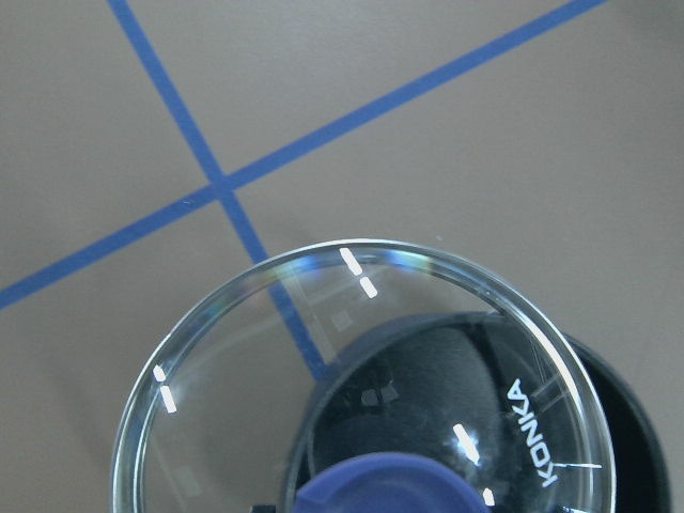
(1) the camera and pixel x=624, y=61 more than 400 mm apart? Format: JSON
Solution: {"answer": false}
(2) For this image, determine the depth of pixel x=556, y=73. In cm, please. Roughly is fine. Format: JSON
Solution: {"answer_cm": 31}
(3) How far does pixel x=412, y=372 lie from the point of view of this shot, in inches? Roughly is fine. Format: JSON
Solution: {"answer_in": 9}
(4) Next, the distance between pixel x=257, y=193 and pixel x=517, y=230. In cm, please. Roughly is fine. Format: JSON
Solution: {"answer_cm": 16}
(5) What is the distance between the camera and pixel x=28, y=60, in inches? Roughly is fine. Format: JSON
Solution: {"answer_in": 12}
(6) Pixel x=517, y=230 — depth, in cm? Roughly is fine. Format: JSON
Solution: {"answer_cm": 31}
